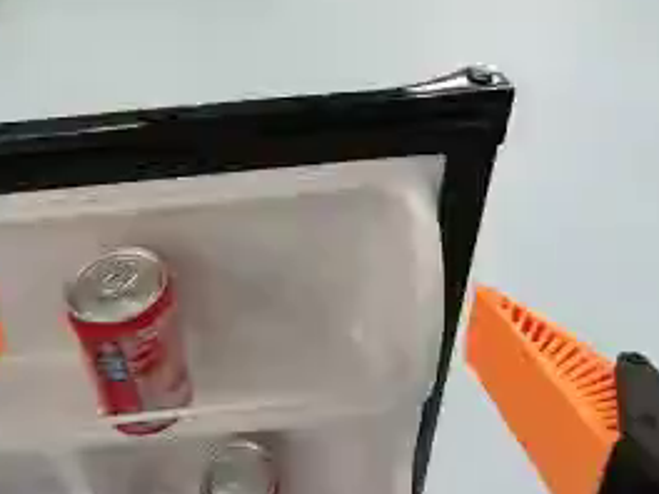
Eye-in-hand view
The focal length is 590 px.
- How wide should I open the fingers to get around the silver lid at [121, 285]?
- 5.2 cm
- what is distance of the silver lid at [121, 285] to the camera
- 31.2 cm
